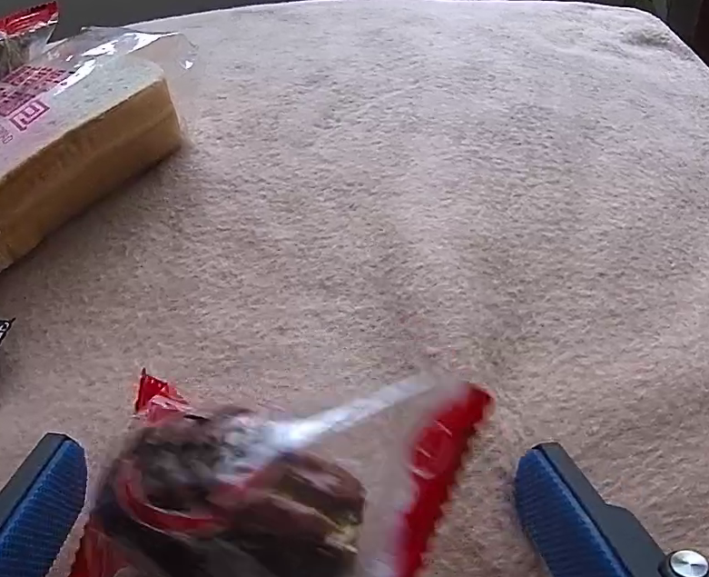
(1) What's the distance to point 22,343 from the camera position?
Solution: 0.142m
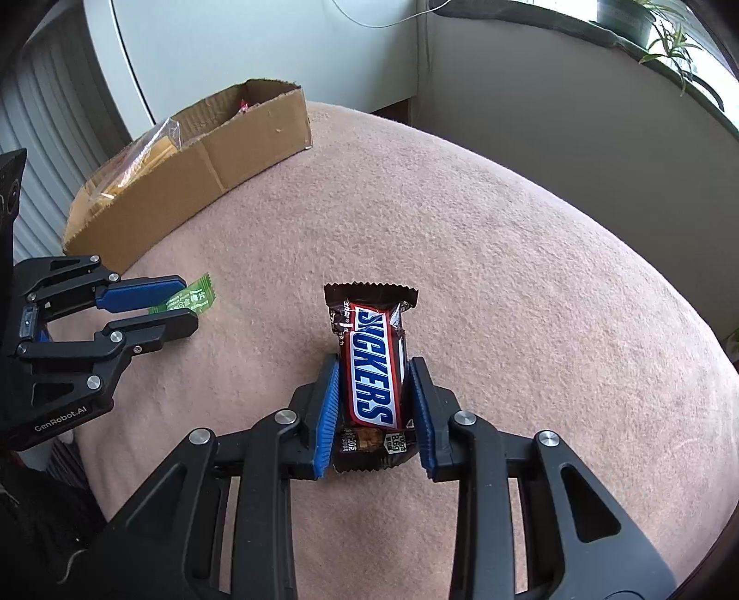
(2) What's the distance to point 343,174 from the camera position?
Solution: 0.211m
